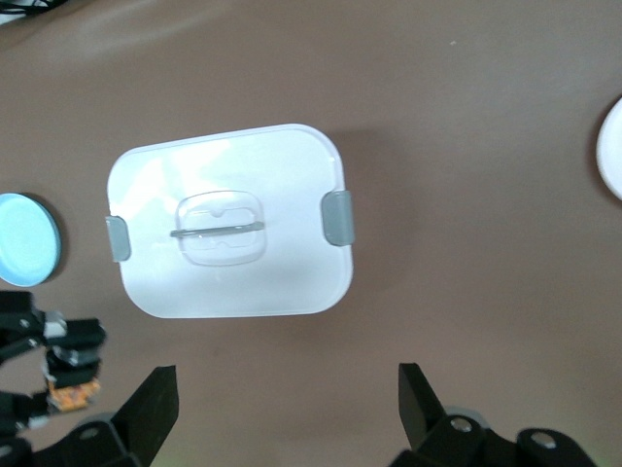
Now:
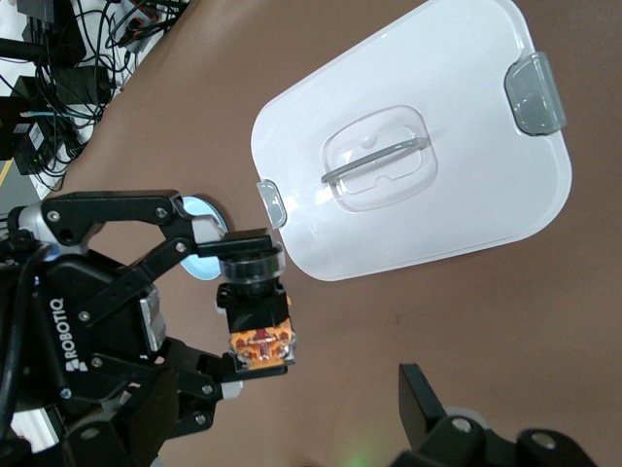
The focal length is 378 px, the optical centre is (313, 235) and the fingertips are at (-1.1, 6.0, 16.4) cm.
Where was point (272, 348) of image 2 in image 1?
[82, 396]
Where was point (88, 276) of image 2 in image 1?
out of view
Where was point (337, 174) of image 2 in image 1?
[185, 232]
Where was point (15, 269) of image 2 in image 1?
out of view
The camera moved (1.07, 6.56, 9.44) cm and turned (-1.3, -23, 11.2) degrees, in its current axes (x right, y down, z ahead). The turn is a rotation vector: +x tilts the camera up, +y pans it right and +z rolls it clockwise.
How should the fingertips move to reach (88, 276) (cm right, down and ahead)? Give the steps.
In image 1: out of view, so can't triangulate
Estimated depth: about 20.8 cm
Right of the camera = (x - centre x) * depth / focal length = (88 - 313) * 20.8 / 378 = -12.4 cm
Down from the camera = (y - centre y) * depth / focal length = (276 - 235) * 20.8 / 378 = 2.3 cm
From the fingertips = (right, down, depth) - fingertips = (-12.4, 2.3, 20.8) - (-1.1, 6.0, 16.4) = (-11.3, -3.7, 4.4) cm
Would closing now pinch that exact spot? no
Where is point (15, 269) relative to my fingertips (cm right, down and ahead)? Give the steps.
In image 1: out of view, so can't triangulate
Estimated depth: about 20.1 cm
Right of the camera: about -16.1 cm
Down from the camera: about 1.9 cm
From the fingertips = (right, down, depth) - fingertips = (-16.1, 1.9, 20.1) - (-1.1, 6.0, 16.4) = (-15.0, -4.1, 3.7) cm
Would closing now pinch that exact spot? no
